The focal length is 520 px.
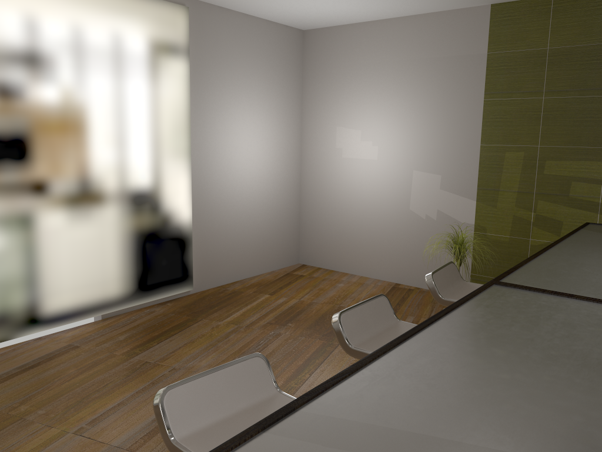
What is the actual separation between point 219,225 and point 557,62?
3427 mm

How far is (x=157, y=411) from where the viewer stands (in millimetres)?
1388

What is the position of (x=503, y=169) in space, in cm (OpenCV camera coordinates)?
(187, -52, 482)

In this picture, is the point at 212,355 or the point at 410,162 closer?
the point at 212,355

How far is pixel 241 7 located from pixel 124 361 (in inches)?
135

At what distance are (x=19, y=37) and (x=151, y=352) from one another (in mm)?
2364

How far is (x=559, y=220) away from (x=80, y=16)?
4259mm

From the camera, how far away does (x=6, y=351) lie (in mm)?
3684

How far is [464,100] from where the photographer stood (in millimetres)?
4962

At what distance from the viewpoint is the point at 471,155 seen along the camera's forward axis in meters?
4.99

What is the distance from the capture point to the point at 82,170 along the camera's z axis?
4.06 meters

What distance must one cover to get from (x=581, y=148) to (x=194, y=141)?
11.2ft

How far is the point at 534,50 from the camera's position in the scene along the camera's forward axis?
4535 millimetres

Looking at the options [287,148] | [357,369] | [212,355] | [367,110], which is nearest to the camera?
[357,369]

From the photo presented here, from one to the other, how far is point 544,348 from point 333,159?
16.6ft

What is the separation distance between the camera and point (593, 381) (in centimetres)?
88

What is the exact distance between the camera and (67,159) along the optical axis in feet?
13.0

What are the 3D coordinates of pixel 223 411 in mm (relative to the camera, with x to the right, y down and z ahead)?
(-221, 529, 1488)

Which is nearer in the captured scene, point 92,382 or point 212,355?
point 92,382

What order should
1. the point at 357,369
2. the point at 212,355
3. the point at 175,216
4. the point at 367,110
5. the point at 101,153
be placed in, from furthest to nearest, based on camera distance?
the point at 367,110 > the point at 175,216 > the point at 101,153 > the point at 212,355 > the point at 357,369

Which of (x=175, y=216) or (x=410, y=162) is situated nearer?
(x=175, y=216)

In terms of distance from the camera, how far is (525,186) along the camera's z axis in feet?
15.5

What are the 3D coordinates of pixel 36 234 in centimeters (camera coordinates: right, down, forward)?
(-194, 6, 383)
